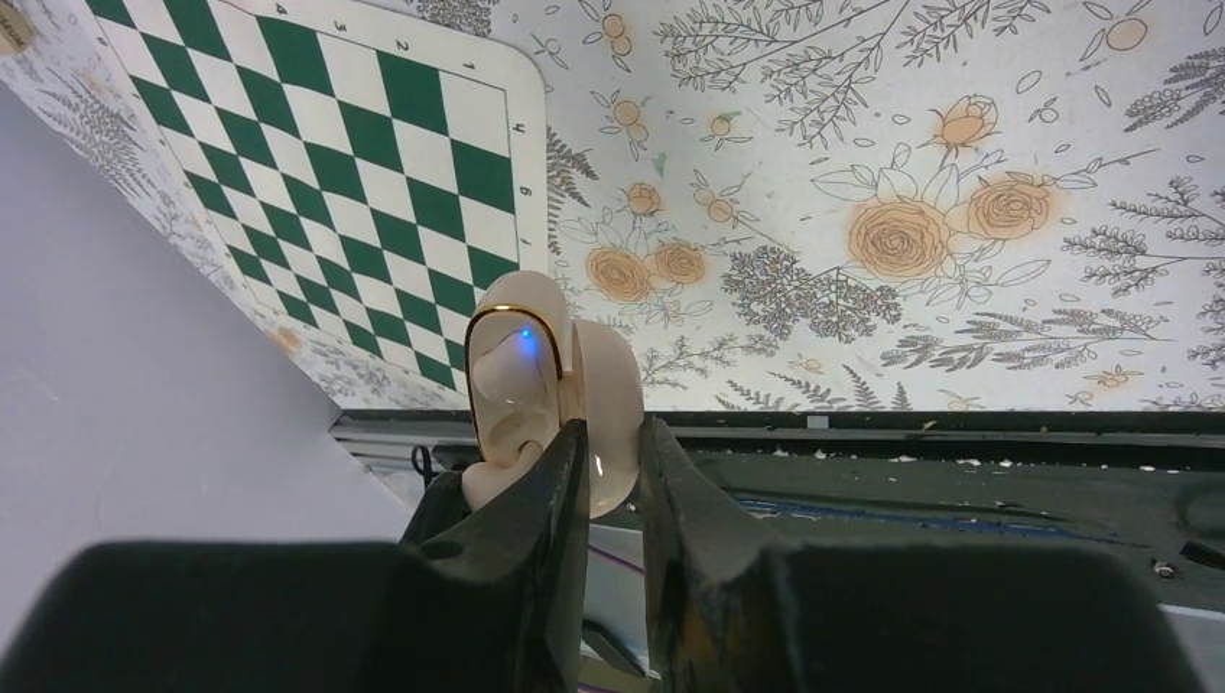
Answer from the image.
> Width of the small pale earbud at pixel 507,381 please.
1.6 cm
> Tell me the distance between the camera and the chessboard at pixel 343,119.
35.3 cm
